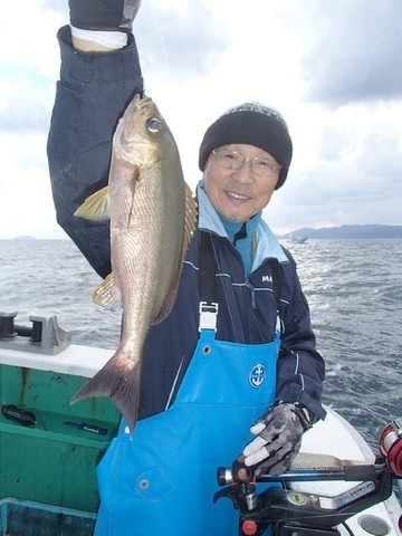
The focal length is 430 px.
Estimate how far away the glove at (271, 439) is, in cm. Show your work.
Endpoints: (298, 403), (255, 477)
Actual size ≈ 15.3 cm
Apparent size = √((298 − 255)² + (477 − 403)²) = 86 px
Distance from the camera = focal length × actual size ÷ apparent size = 430 × 15.3 ÷ 86 = 76.5 cm
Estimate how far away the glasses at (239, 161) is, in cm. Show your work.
Endpoints: (211, 155), (280, 171)
Actual size ≈ 14.8 cm
Apparent size = √((280 − 211)² + (171 − 155)²) = 71 px
Distance from the camera = focal length × actual size ÷ apparent size = 430 × 14.8 ÷ 71 = 89.6 cm
